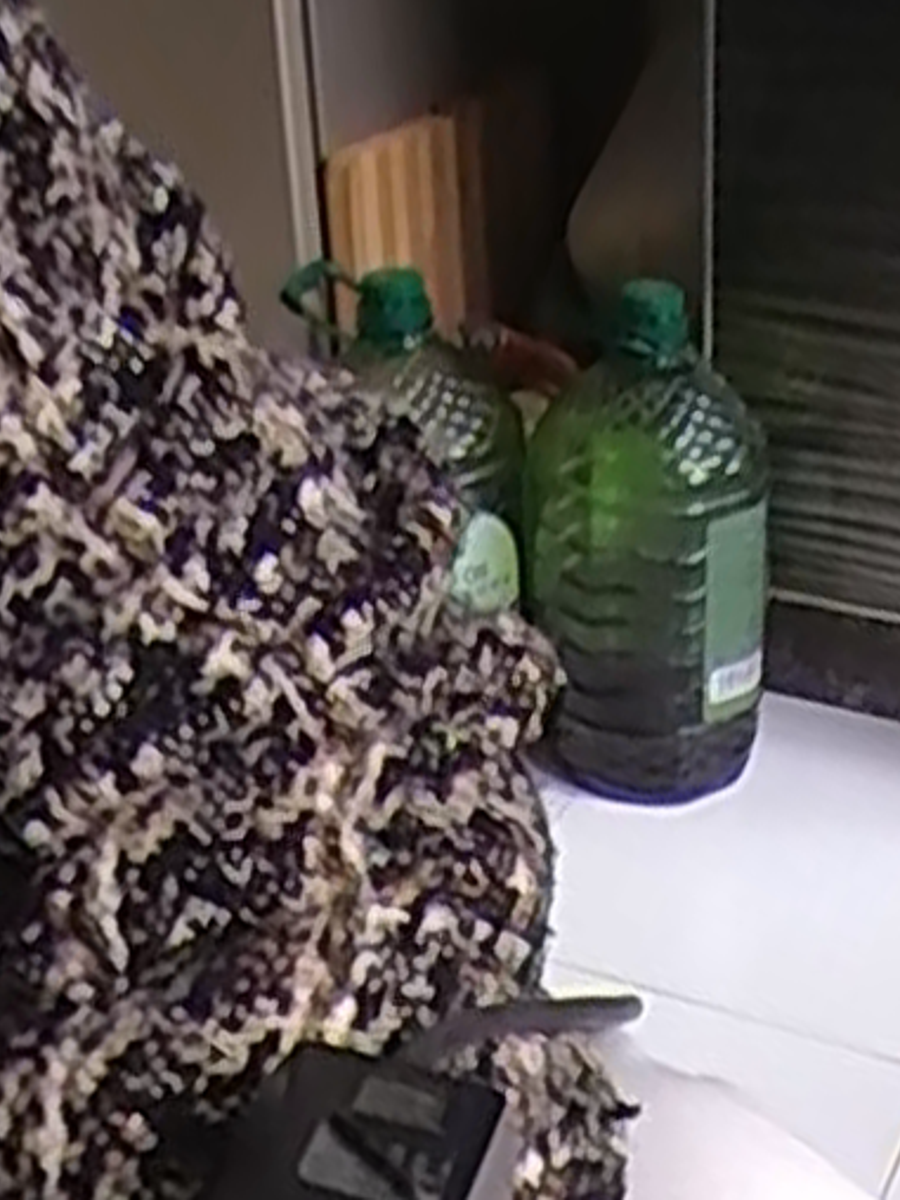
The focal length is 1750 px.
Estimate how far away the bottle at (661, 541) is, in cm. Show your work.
Endpoints: (645, 276), (645, 805)
Actual span ≈ 34.3 cm
Apparent span = 805 − 276 = 529 px
Distance = focal length × actual span ÷ apparent span = 1750 × 34.3 ÷ 529 = 113.5 cm
